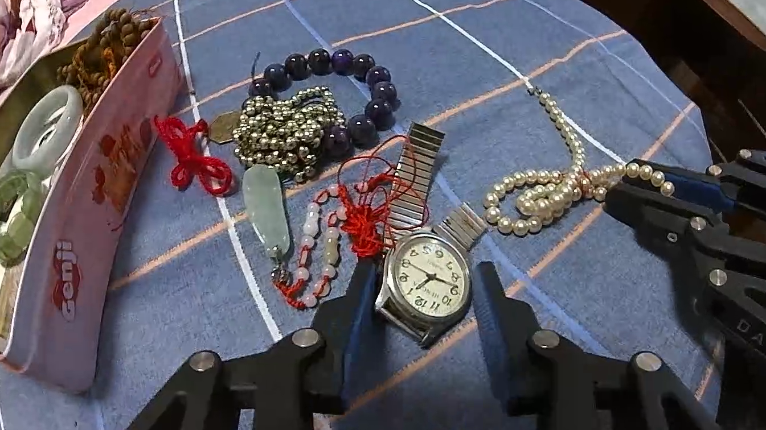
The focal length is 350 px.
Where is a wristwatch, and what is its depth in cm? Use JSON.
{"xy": [424, 296], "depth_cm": 11.3}
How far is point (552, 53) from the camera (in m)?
0.225
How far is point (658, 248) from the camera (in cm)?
13.7
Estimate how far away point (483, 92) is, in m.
0.196
